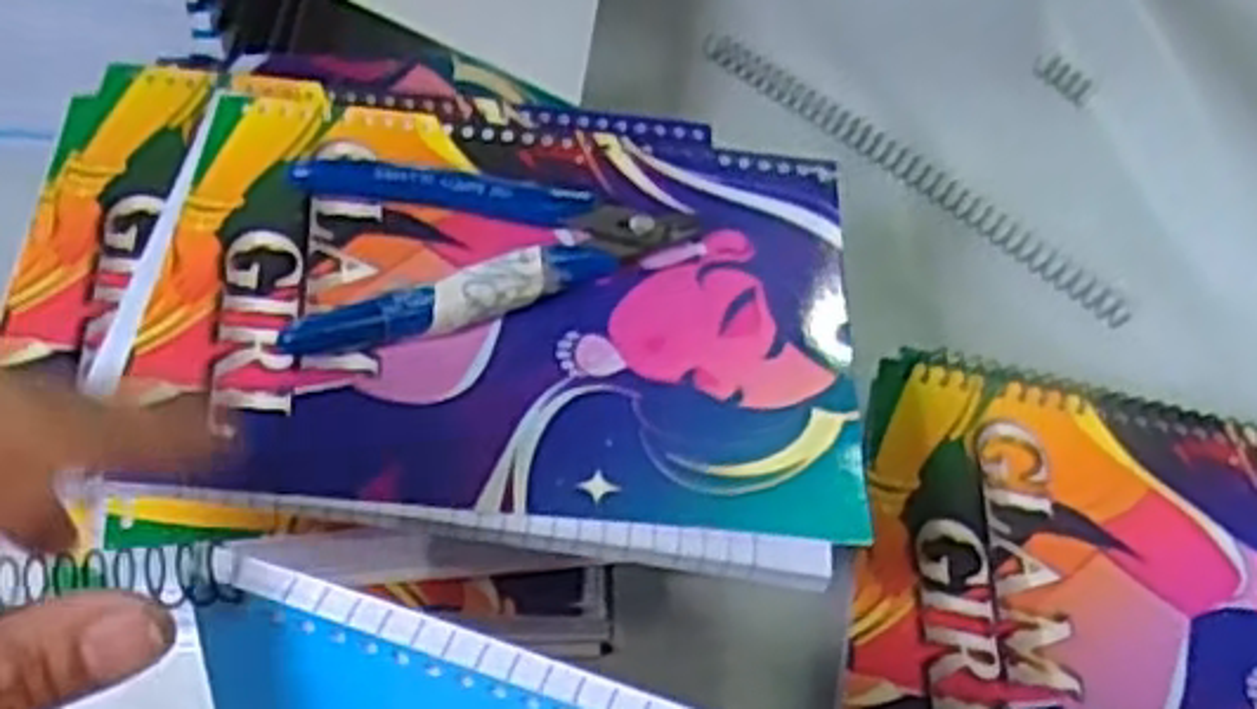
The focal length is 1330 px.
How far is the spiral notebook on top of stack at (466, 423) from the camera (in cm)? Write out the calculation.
Opposite edges: (136, 326), (858, 423)
Physical size across the view ~ 20.4 cm
Apparent size = sqrt((858 - 136)**2 + (423 - 326)**2) = 728 px
Distance = focal length * physical size / apparent size = 1330 * 20.4 / 728 = 37.3 cm
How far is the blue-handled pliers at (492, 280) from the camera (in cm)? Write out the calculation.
Opposite edges: (294, 180), (693, 217)
Physical size across the view ~ 11.6 cm
Apparent size = sqrt((693 - 294)**2 + (217 - 180)**2) = 401 px
Distance = focal length * physical size / apparent size = 1330 * 11.6 / 401 = 38.5 cm
